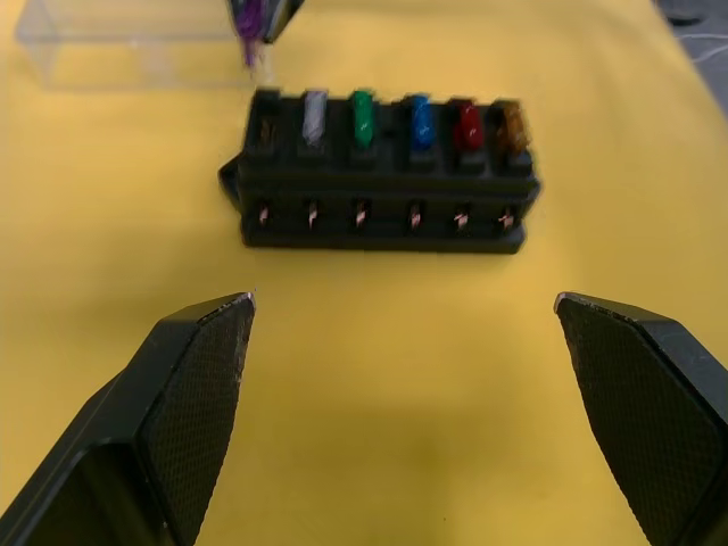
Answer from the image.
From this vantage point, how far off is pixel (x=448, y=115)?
0.143 metres
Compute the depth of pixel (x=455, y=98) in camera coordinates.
0.143 metres
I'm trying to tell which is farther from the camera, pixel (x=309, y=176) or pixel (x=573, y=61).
pixel (x=573, y=61)
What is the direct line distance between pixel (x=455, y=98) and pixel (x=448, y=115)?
0.006 metres
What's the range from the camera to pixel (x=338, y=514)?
0.103 metres
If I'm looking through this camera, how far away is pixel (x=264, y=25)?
0.121 metres
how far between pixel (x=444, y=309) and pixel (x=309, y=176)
0.056 metres
